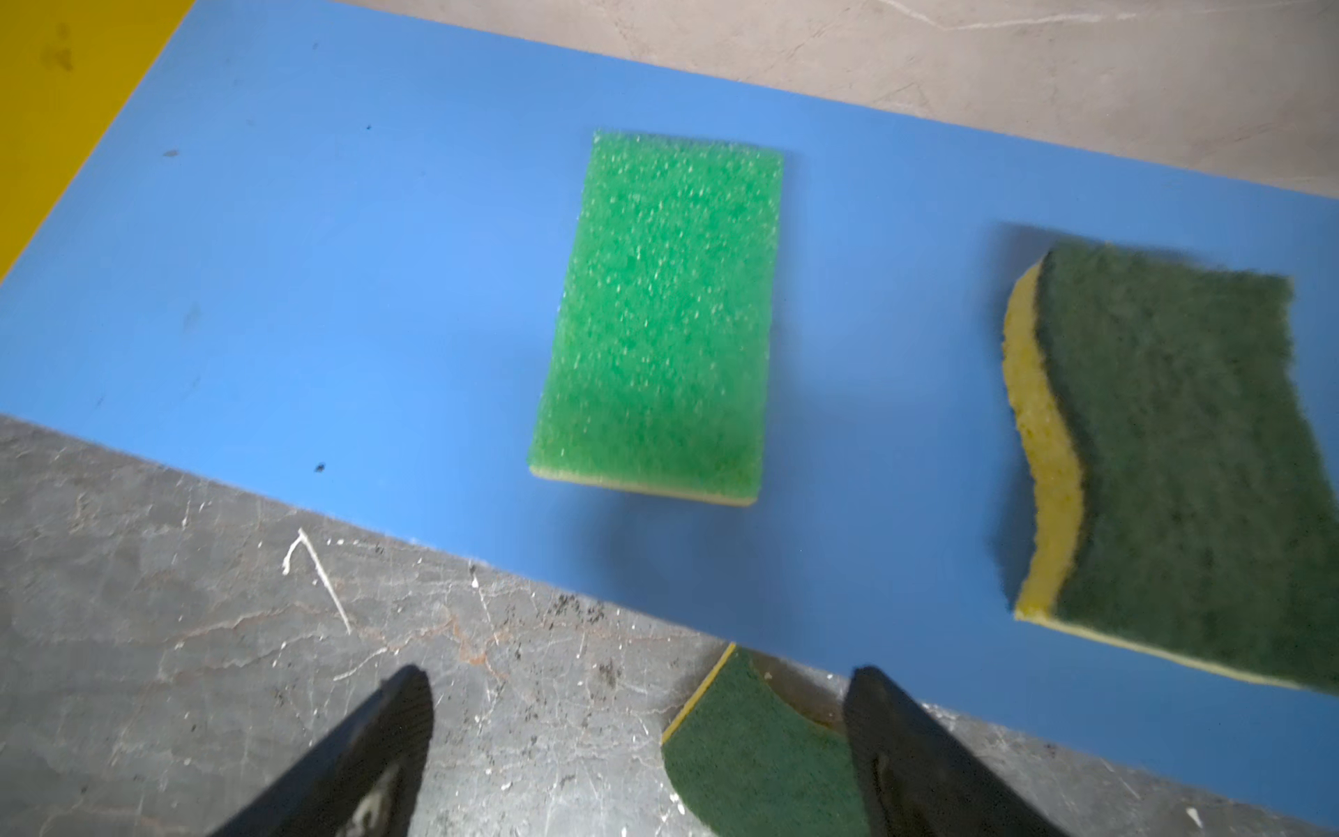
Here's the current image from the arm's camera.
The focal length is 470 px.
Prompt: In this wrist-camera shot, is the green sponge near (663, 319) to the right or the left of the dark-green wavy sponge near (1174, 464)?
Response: Left.

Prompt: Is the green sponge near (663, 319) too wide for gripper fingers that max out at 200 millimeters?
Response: No.

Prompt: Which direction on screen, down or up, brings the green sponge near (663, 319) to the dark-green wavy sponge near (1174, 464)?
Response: Down.

